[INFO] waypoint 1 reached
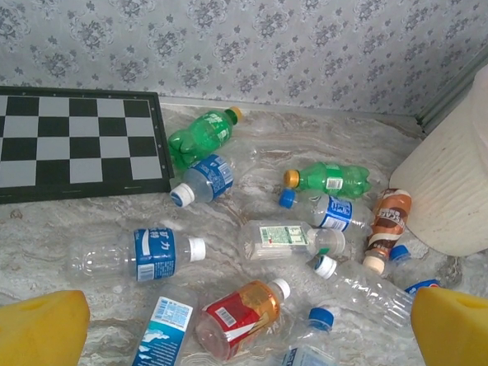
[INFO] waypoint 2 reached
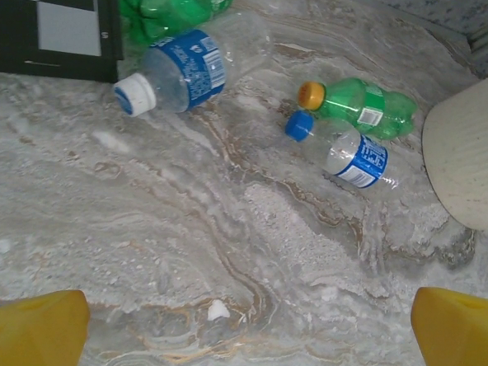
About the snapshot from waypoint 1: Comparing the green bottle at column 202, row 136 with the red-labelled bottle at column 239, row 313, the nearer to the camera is the red-labelled bottle.
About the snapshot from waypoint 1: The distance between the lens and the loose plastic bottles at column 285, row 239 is 45 cm.
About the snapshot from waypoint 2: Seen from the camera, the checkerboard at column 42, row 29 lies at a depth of 24 cm.
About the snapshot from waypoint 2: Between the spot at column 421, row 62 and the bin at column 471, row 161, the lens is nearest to the bin at column 471, row 161.
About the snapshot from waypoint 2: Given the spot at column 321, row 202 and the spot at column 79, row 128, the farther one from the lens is the spot at column 321, row 202.
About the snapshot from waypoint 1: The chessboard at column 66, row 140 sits 46 cm from the camera.
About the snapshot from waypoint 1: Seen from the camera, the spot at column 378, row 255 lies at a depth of 52 cm.
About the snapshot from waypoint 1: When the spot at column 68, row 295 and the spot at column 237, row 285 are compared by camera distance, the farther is the spot at column 237, row 285.
